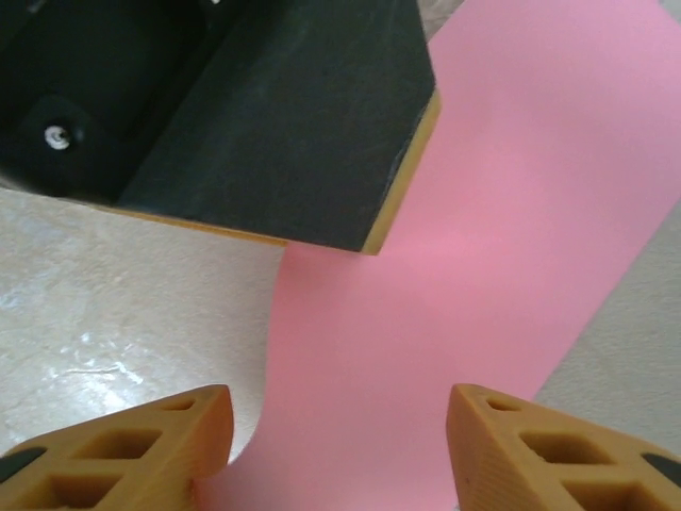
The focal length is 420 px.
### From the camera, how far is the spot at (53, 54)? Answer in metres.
0.042m.

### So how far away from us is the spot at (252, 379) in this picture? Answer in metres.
0.137m.

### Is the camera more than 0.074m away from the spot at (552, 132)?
Yes.

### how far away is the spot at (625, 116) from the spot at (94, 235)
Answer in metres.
0.188m.

